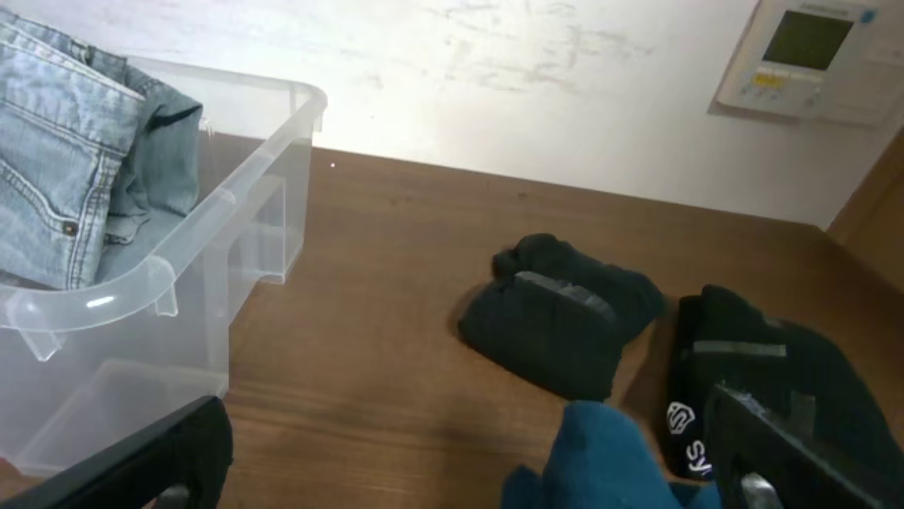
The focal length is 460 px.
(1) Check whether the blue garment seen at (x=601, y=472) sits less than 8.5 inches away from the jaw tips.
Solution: Yep
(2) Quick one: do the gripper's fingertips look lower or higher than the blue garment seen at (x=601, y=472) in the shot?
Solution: Higher
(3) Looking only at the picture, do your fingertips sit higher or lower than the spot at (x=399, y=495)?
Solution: Higher
